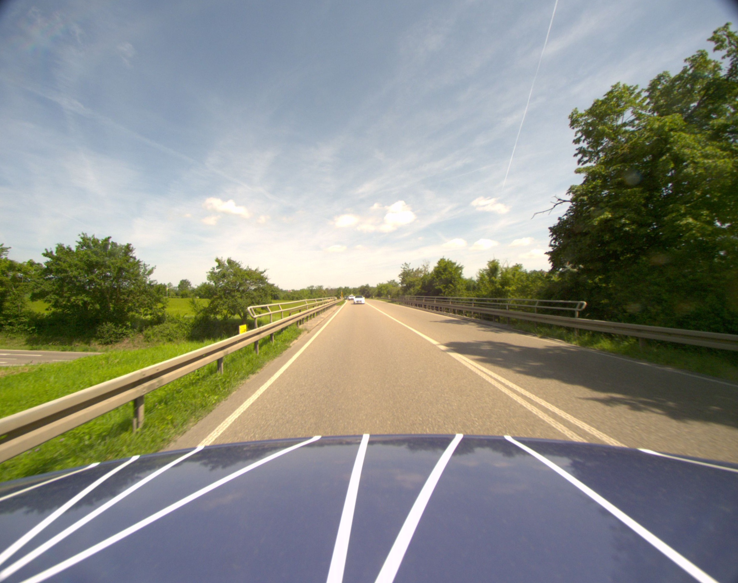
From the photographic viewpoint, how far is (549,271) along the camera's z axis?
52.6 ft

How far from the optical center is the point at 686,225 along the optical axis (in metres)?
7.64

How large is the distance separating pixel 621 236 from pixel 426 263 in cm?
3333

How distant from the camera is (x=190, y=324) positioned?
32.9 meters

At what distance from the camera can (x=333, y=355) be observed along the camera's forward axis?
25.2ft

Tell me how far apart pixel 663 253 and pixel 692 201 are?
63.2 inches

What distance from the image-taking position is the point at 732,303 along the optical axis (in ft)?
22.8

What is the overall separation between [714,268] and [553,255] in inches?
222

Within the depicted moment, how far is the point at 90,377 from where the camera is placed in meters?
6.76

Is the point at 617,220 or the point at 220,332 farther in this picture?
the point at 220,332

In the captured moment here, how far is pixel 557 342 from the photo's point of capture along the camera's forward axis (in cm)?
942

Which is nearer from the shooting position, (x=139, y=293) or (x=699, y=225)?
(x=699, y=225)

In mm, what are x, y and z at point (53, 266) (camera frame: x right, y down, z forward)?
(-32970, -2619, 28588)

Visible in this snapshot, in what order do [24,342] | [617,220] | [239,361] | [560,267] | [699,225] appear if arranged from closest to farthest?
[239,361]
[699,225]
[617,220]
[560,267]
[24,342]

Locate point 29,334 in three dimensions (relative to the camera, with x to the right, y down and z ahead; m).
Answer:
(-38.07, 4.84, 30.47)

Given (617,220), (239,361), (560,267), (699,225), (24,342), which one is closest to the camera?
(239,361)

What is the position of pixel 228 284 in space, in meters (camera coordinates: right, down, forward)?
(-15.15, -0.76, 29.50)

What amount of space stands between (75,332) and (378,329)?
38.3 meters

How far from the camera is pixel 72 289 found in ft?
91.8

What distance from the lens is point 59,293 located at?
31508 mm

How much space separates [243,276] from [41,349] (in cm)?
2160

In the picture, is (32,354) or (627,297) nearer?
(627,297)

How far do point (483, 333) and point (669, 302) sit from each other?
17.8 ft
